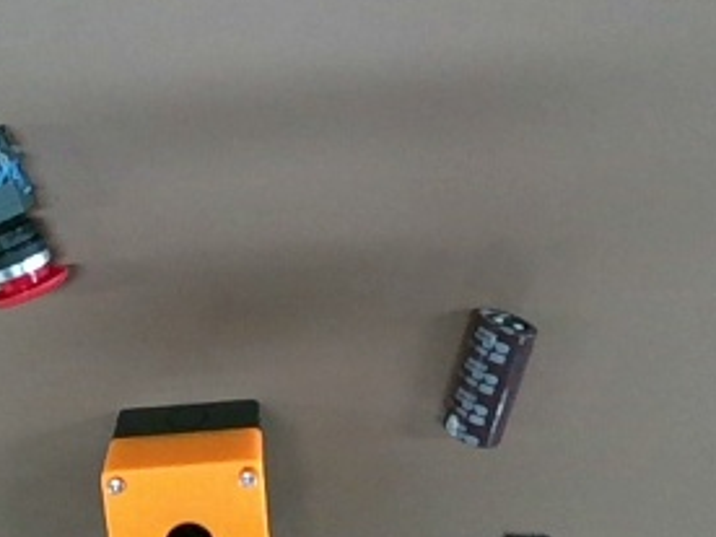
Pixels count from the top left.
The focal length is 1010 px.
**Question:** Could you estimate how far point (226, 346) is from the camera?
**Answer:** 19.6 in

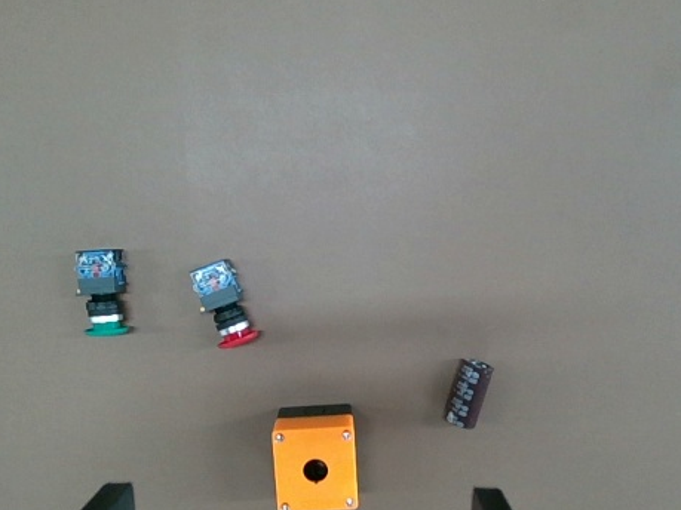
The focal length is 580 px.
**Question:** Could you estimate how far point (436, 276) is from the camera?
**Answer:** 21.5 in

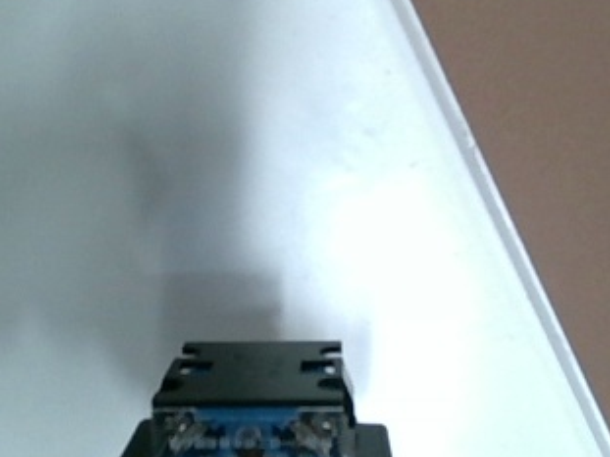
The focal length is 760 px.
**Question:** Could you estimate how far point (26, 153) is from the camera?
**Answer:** 8.1 in

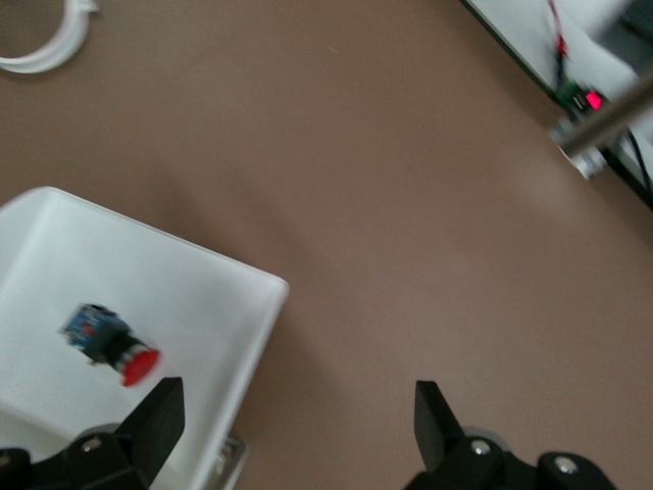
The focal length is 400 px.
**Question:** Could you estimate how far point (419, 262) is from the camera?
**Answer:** 20.2 in

